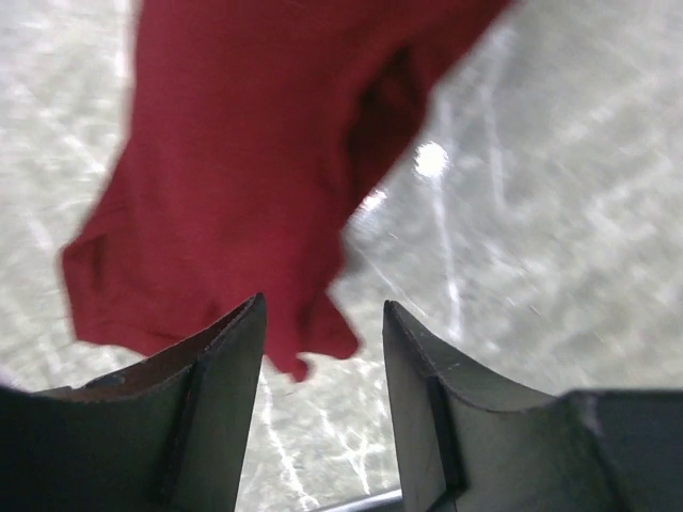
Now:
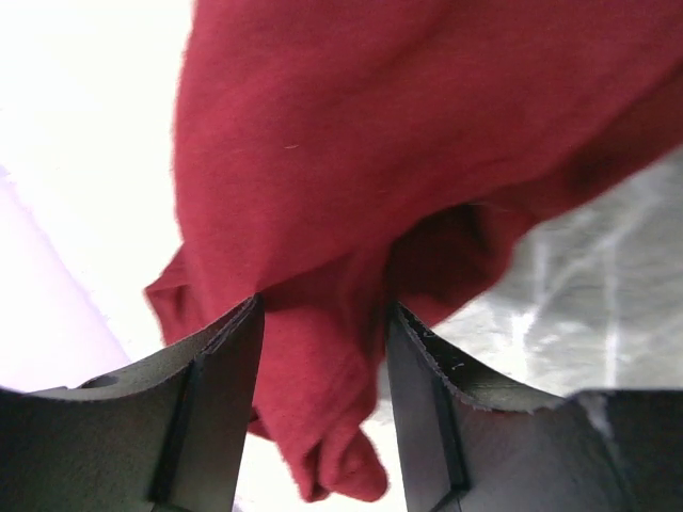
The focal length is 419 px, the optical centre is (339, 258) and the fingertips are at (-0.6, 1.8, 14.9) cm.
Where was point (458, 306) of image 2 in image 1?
[392, 161]
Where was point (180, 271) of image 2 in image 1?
[103, 222]
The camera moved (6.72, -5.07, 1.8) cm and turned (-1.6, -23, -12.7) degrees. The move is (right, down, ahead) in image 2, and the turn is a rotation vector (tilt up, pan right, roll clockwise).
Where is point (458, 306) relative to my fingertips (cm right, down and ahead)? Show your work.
In image 1: (392, 161)
Lens distortion: small
Without the rotation = (392, 161) rotated by (1.6, 23, 12.7) degrees = (609, 169)
Disparity in x = 609 − 458 = 151 px
Pixels from centre = 609 − 339 = 270 px
Depth = (focal length × move right − pixels from centre × move ahead) / disparity = (419 × 6.72 − 270 × 1.8) / 151 = (2815.68 − 486) / 151 = 2329.68 / 151 = 15.4 cm
Right of the camera = (x − centre x) × depth / focal length = (458 − 339) × 15.4 / 419 = 4.4 cm
Down from the camera = (y − centre y) × depth / focal length = (306 − 258) × 15.4 / 419 = 1.8 cm
From the fingertips = (right, down, depth) − fingertips = (4.4, 1.8, 15.4) − (-0.6, 1.8, 14.9) = (5.0, 0.0, 0.5) cm
Would the fingertips close on that exact spot? maybe
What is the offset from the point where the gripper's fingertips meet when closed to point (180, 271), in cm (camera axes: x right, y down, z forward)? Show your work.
In image 1: (103, 222)
Lens distortion: small
Without the rotation = (103, 222) rotated by (1.6, 23, 12.7) degrees = (303, 187)
Disparity in x = 303 − 180 = 123 px
Pixels from centre = 303 − 339 = -36 px
Depth = (focal length × move right − pixels from centre × move ahead) / disparity = (419 × 6.72 − (-36) × 1.8) / 123 = (2815.68 − (-64.8)) / 123 = 2880.48 / 123 = 23.4 cm
Right of the camera = (x − centre x) × depth / focal length = (180 − 339) × 23.4 / 419 = -8.9 cm
Down from the camera = (y − centre y) × depth / focal length = (271 − 258) × 23.4 / 419 = 0.7 cm
From the fingertips = (right, down, depth) − fingertips = (-8.9, 0.7, 23.4) − (-0.6, 1.8, 14.9) = (-8.3, -1.1, 8.5) cm
Would the fingertips close on that exact spot? no
